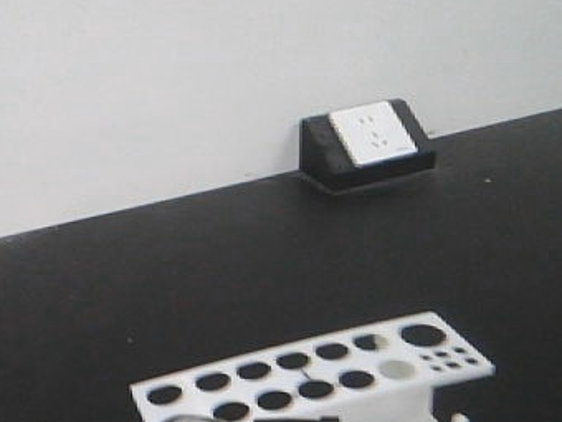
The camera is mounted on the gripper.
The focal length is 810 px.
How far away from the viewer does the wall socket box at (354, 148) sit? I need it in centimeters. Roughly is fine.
99 cm
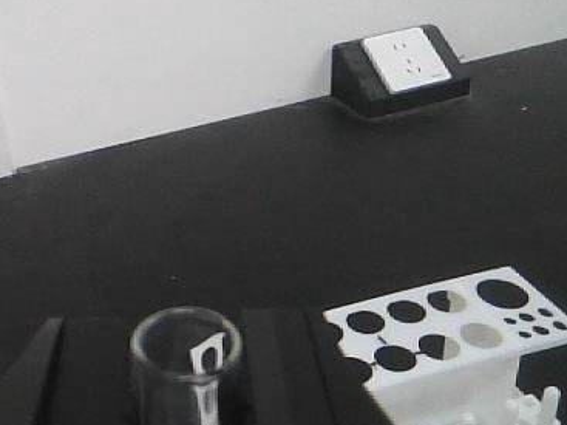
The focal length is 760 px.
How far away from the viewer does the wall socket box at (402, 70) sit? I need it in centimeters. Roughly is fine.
93 cm
